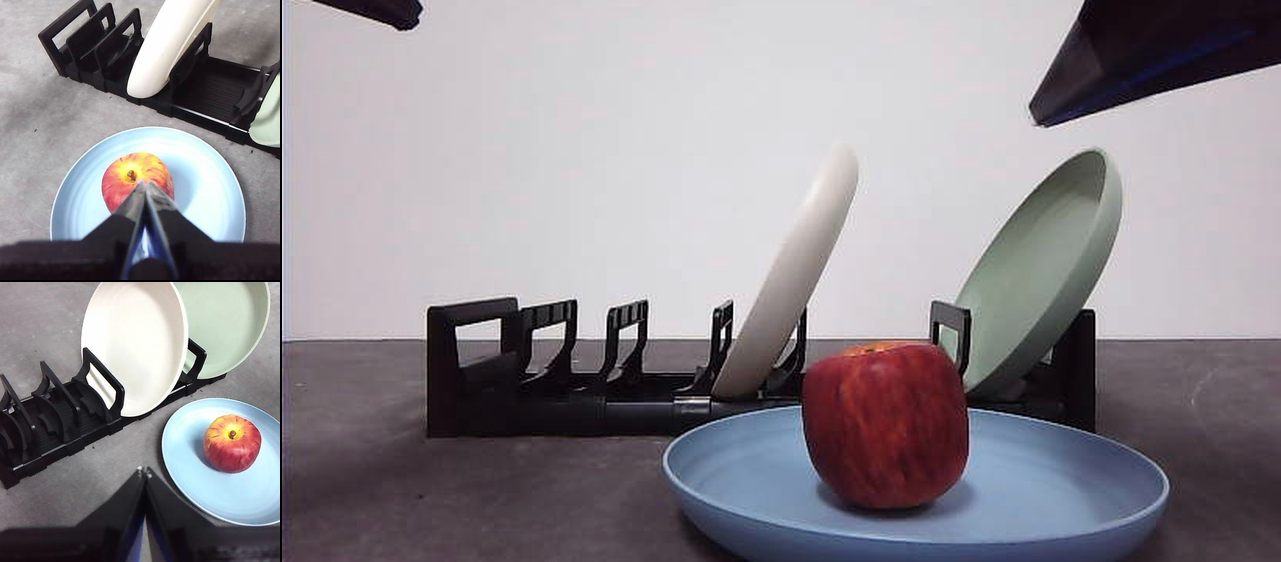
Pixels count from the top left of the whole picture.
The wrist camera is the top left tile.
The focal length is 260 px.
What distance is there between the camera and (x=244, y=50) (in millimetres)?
409

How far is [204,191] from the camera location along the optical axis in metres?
0.290

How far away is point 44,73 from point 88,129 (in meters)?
0.162

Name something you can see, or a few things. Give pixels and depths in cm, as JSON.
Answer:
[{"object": "plate", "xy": [206, 186], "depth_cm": 29.2}]

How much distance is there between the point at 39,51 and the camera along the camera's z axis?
19.83 inches

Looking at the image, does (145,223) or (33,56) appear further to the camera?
(33,56)

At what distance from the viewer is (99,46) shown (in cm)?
35.2

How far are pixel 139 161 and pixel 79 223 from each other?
4.06 inches

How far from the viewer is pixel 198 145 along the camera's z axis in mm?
305

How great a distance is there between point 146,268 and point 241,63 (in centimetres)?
38.6

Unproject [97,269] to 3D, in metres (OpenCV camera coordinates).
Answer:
(-0.009, 0.026, 0.054)

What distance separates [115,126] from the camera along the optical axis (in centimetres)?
37.1

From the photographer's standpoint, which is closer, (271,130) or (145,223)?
(145,223)

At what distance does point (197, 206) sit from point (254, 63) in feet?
0.786

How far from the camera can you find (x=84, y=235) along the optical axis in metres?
0.285

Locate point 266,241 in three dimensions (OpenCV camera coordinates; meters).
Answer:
(0.124, 0.099, 0.256)

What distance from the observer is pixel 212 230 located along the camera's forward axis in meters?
0.267

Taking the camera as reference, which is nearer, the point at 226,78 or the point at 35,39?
the point at 226,78
